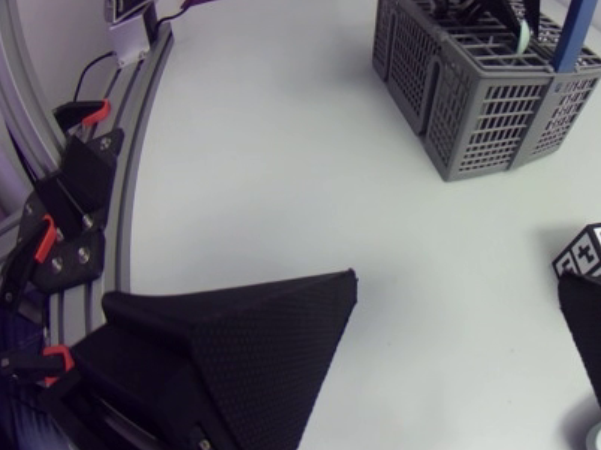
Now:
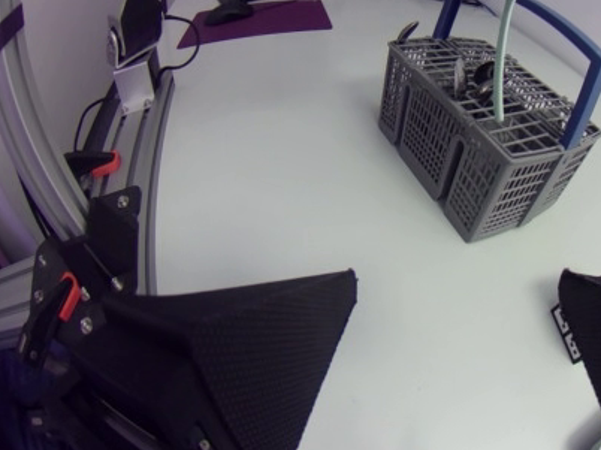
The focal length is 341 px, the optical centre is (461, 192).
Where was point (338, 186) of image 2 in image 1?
[318, 121]
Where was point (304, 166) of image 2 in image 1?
[286, 103]
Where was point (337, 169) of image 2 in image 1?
[319, 105]
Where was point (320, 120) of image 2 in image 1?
[310, 61]
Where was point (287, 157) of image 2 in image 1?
[272, 96]
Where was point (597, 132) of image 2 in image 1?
out of view
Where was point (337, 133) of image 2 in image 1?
[325, 72]
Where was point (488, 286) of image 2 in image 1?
[470, 228]
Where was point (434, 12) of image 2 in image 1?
out of view
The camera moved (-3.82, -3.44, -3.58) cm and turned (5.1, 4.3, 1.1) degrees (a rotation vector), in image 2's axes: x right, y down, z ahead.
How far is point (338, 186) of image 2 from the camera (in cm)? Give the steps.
Same point in image 1: (318, 121)
Lens distortion: too large to triangulate
Estimated depth: about 34.8 cm
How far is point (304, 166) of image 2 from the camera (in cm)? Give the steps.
Same point in image 1: (286, 103)
Lens distortion: too large to triangulate
Estimated depth: about 35.2 cm
